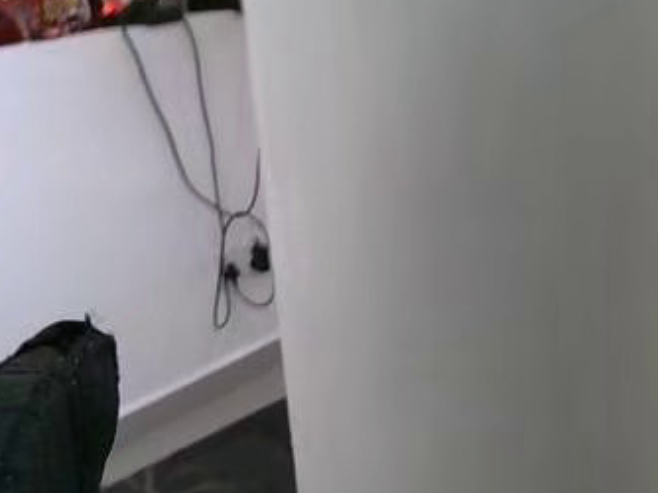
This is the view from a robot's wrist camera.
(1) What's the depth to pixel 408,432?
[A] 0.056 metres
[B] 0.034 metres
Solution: [A]
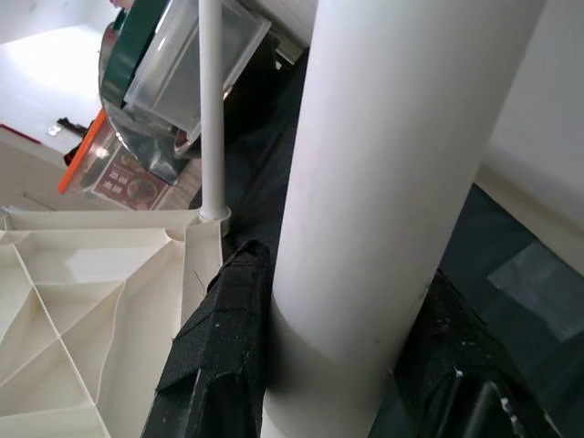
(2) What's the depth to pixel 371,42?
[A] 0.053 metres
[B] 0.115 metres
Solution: [A]
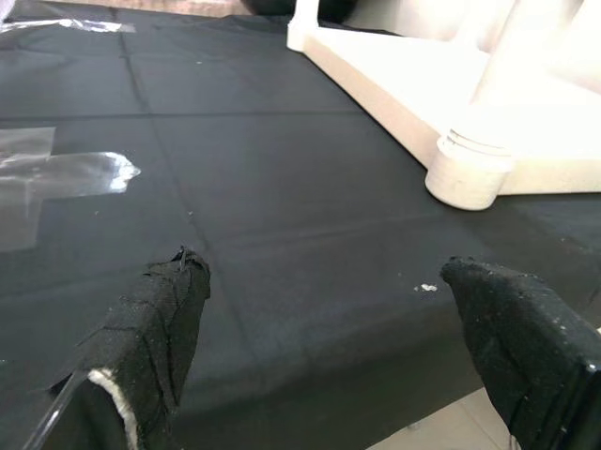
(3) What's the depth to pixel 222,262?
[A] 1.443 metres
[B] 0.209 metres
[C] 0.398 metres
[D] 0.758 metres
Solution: [B]
